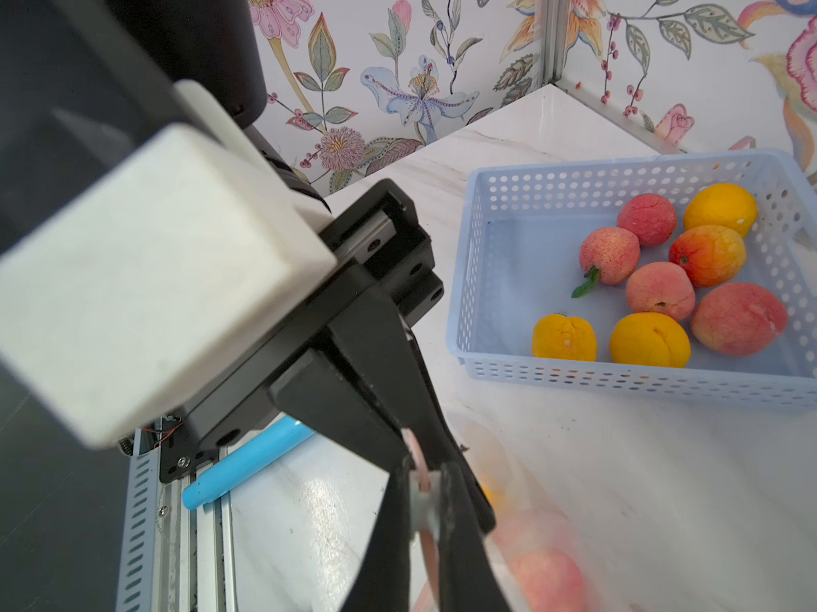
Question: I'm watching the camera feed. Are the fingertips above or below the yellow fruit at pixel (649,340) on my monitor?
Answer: In the photo, the fingertips are below the yellow fruit at pixel (649,340).

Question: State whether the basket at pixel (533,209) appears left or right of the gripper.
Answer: Hmm, right.

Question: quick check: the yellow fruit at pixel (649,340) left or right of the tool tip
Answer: Right for the yellow fruit at pixel (649,340).

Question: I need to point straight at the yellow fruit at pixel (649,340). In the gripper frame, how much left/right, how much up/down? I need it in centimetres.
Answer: The gripper should go 20.8 centimetres to the right and 9.0 centimetres down.

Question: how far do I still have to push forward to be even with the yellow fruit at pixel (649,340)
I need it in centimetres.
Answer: Roughly 20.4 centimetres.

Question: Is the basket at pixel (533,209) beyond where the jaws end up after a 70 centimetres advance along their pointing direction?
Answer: no

